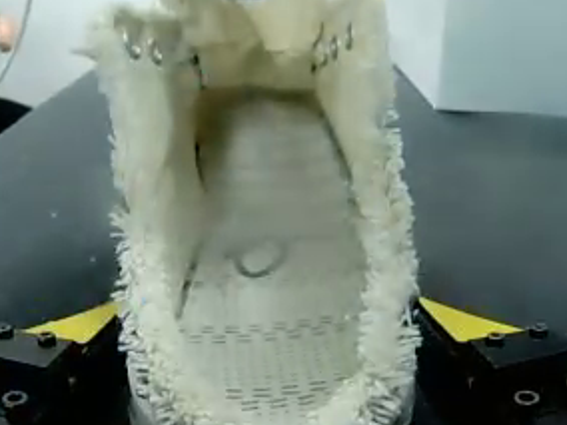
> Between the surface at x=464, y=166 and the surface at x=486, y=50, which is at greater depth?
The surface at x=486, y=50
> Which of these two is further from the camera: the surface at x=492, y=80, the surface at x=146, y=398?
The surface at x=492, y=80
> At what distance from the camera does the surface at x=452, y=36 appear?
Roughly 30.4 cm
